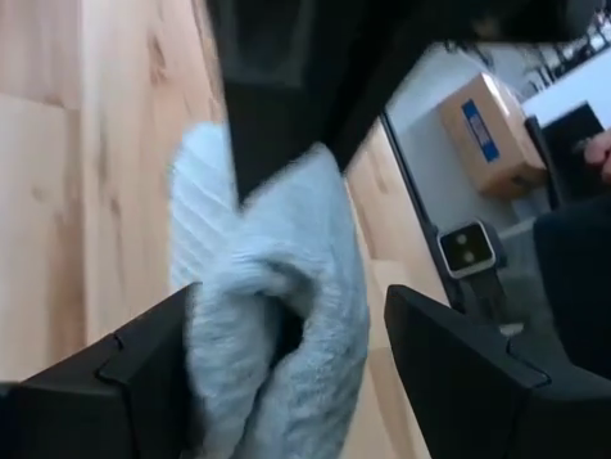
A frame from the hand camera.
What's the range from the camera to point <76, 35>? A rough figure will do.
=> 10 in or so.
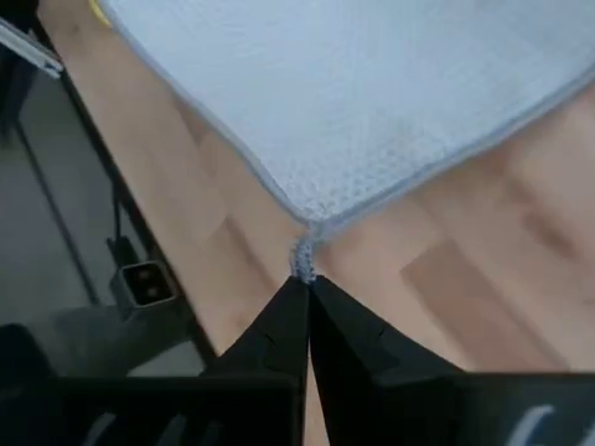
What's the range from the camera to point <552, 240>? A rough figure will do.
=> 9 in or so.
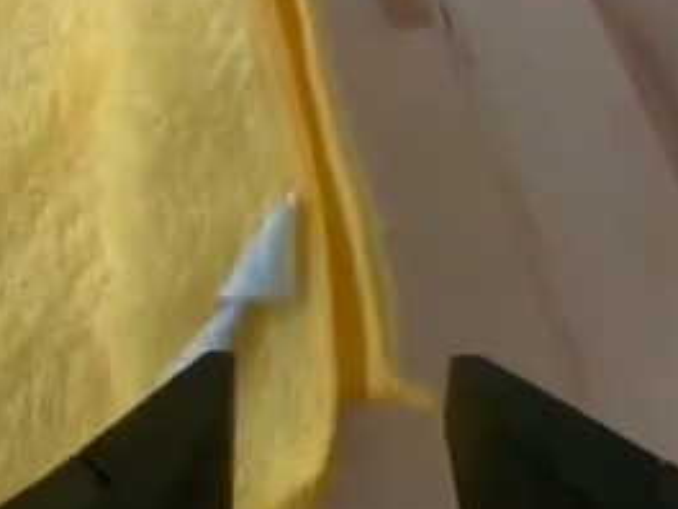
What's the range from the camera to point <355, 3>? A rough figure will do.
=> 8 in or so.
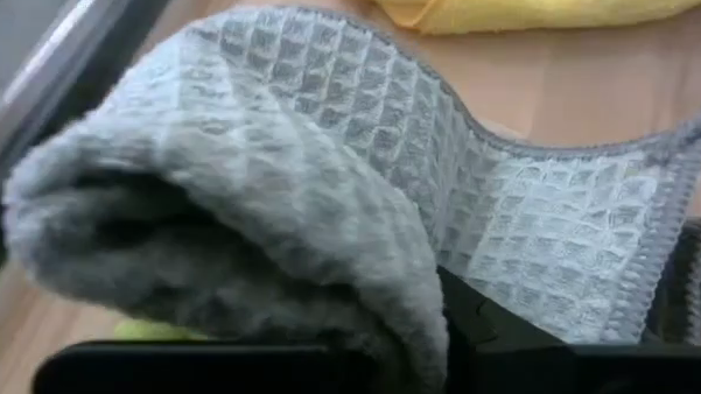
What's the range from the camera to point <50, 346>? A rough figure will do.
=> 6 in or so.
